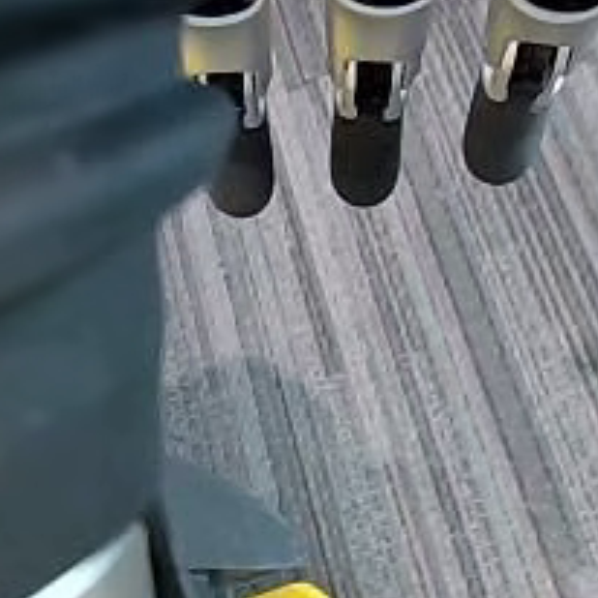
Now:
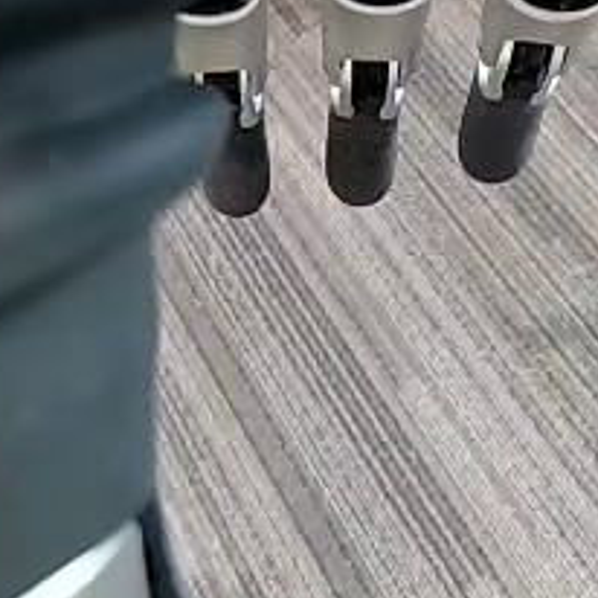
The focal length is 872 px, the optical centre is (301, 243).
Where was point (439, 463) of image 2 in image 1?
out of view
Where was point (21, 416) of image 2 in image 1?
on the gripper
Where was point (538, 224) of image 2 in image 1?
out of view
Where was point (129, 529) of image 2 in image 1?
on the gripper
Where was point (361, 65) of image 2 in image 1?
on the gripper
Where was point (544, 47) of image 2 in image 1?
on the gripper
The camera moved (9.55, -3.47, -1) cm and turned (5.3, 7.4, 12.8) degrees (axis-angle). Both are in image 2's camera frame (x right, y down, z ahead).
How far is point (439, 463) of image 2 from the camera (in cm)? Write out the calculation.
Match in image 1: out of view, so can't triangulate
Estimated depth ≈ 57.4 cm
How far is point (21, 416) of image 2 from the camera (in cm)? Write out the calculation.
Match in image 1: it moves with the camera, so can't triangulate
Estimated depth ≈ 5.3 cm
